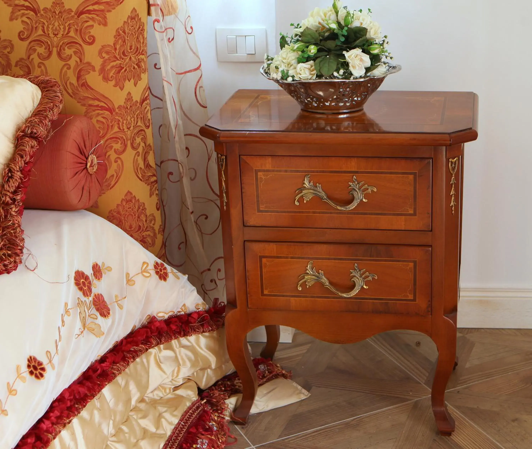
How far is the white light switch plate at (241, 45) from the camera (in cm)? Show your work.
Opposite edges: (215, 44), (267, 44)
Actual span ≈ 13.9 cm
Span in the image = 267 - 215 = 52 px
Focal length ≈ 590 px
Depth = focal length × actual span / span in the image = 590 × 13.9 / 52 = 157.7 cm
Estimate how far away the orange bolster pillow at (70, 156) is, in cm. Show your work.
Opposite edges: (63, 114), (63, 210)
Actual span ≈ 19.8 cm
Span in the image = 210 - 114 = 96 px
Depth = focal length × actual span / span in the image = 590 × 19.8 / 96 = 121.7 cm
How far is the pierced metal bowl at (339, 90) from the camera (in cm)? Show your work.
Opposite edges: (260, 71), (400, 70)
Actual span ≈ 29.3 cm
Span in the image = √((400 - 260)² + (71 - 70)²) = 140 px
Depth = focal length × actual span / span in the image = 590 × 29.3 / 140 = 123.5 cm
